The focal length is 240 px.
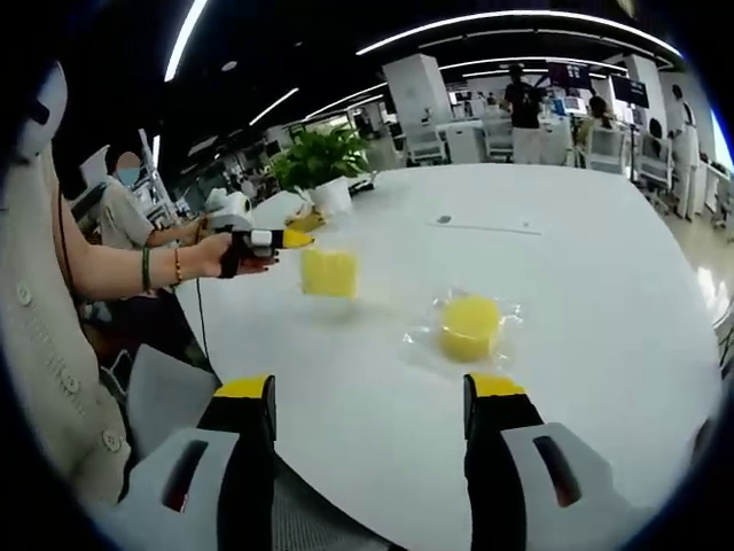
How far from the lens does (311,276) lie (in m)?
0.37

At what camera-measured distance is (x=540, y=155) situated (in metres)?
2.07

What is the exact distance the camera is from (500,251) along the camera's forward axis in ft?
1.40

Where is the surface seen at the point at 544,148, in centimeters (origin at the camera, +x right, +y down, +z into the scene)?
(206.0, -145.4, 201.0)

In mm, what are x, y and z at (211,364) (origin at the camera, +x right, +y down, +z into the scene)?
(-335, 196, 410)

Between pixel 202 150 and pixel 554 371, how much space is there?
6.54 m

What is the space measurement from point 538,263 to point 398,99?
5526 mm

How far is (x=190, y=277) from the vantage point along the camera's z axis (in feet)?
1.04

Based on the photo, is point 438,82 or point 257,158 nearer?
point 438,82

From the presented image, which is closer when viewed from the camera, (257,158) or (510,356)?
(510,356)

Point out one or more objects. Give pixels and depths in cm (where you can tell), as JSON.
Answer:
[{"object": "clear wrapper", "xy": [505, 312]}, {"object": "potted plant", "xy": [321, 161], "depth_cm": 73.1}, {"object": "white counter", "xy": [596, 299]}, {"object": "yellow silicone block", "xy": [329, 273], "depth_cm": 37.3}, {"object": "round yellow block", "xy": [470, 326], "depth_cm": 27.4}]

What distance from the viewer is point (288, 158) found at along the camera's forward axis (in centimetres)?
76.3

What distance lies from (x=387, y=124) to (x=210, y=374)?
5943mm

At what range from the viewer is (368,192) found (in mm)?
1013

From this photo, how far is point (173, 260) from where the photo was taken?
293 millimetres

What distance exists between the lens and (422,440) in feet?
0.70

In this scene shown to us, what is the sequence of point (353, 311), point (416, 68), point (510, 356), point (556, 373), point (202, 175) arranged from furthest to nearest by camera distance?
point (202, 175) → point (416, 68) → point (353, 311) → point (510, 356) → point (556, 373)

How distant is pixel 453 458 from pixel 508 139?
3.22m
